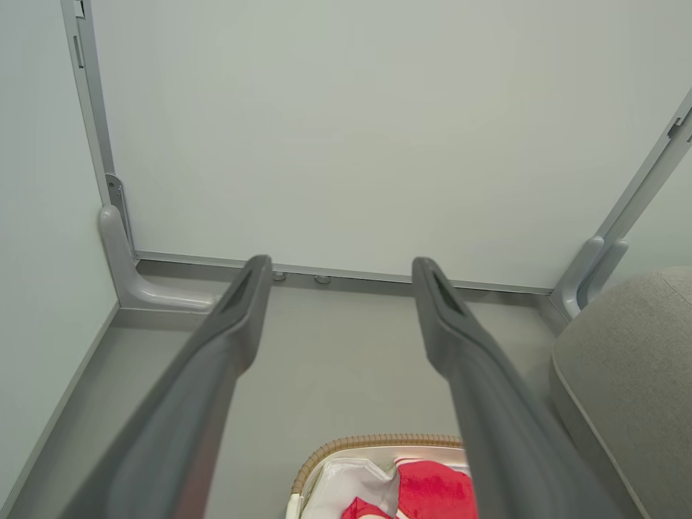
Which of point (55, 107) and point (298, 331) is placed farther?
point (298, 331)

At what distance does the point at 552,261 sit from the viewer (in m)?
0.784

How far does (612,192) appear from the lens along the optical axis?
2.262 feet

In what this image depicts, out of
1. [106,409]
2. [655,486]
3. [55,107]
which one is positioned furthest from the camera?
[106,409]

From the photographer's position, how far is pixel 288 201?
2.040 feet

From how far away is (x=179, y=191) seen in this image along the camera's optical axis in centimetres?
58.4

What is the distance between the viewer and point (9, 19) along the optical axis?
0.256m

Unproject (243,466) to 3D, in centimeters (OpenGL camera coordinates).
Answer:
(-14.1, -28.7, -48.1)

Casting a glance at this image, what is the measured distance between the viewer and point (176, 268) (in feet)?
2.379

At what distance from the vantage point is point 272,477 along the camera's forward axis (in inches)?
18.86

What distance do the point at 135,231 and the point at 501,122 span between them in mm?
669

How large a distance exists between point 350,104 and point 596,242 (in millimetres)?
602

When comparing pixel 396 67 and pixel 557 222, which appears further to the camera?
pixel 557 222

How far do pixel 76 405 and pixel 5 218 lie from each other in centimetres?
33.6

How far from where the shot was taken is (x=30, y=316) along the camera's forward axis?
0.341 m

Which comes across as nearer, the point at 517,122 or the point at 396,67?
the point at 396,67

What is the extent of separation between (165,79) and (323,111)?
233mm

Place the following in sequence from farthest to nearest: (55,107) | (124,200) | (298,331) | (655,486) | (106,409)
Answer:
(298,331) > (124,200) > (106,409) > (655,486) > (55,107)

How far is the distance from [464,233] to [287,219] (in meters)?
0.353

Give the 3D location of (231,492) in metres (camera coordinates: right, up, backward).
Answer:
(-0.150, -0.306, -0.453)

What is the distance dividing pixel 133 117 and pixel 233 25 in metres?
0.206

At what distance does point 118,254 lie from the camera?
495 mm

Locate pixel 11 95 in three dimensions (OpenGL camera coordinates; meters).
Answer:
(-0.292, 0.143, -0.275)
